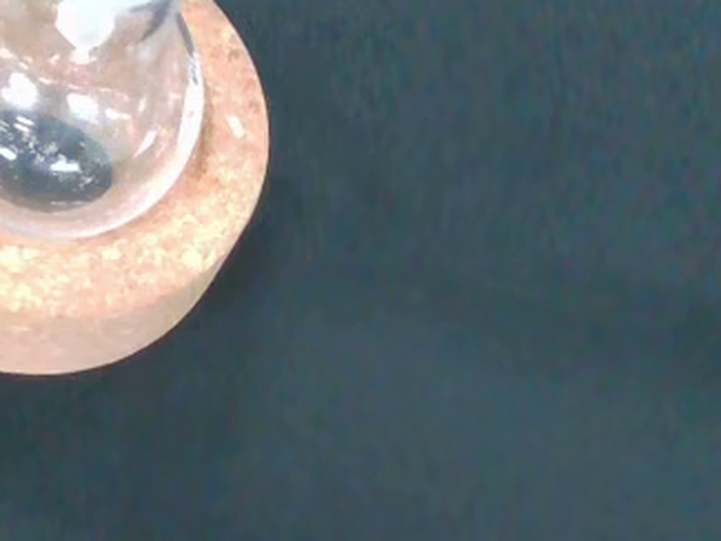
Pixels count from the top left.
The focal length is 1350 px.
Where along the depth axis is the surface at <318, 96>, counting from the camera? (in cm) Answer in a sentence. Measured from the camera, the surface at <318, 96> is 28.6 cm away.
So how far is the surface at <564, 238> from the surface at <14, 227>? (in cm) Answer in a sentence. distance from the surface at <564, 238> to the surface at <14, 227> is roughly 12.5 cm
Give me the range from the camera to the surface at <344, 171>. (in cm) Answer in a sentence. From the viewpoint of this photo, the surface at <344, 171> is 28.1 cm away.
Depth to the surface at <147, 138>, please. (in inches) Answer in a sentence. From where the picture was taken, the surface at <147, 138> is about 8.8 in away.
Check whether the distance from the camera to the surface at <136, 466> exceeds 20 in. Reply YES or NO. NO.
